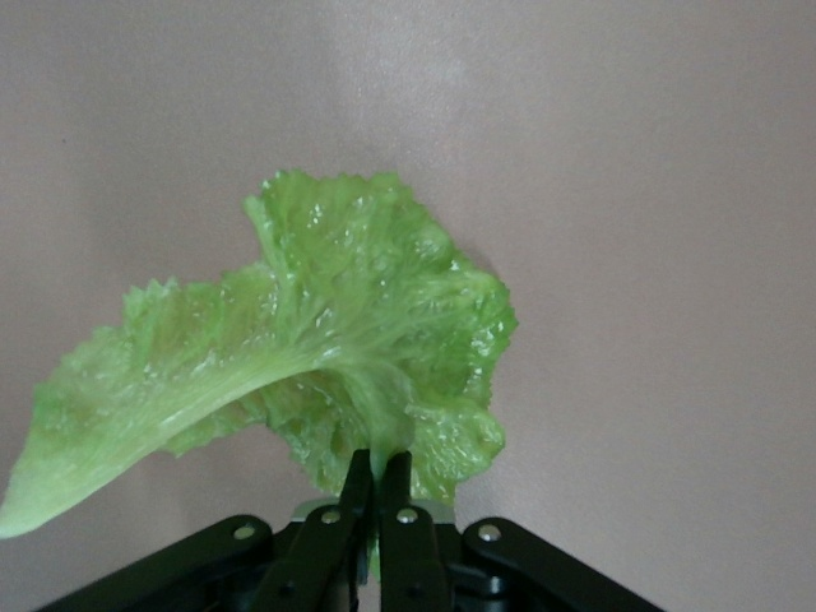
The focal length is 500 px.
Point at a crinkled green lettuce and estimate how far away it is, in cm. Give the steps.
Position in the image: (364, 334)
Edges: (61, 361), (515, 324)
Apparent span = sqrt((515 - 61)**2 + (361 - 324)**2) = 456 px
Actual span ~ 12.9 cm
Depth = focal length * actual span / apparent span = 500 * 12.9 / 456 = 14.1 cm
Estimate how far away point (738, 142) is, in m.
0.191
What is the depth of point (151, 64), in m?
0.174
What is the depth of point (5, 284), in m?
0.184
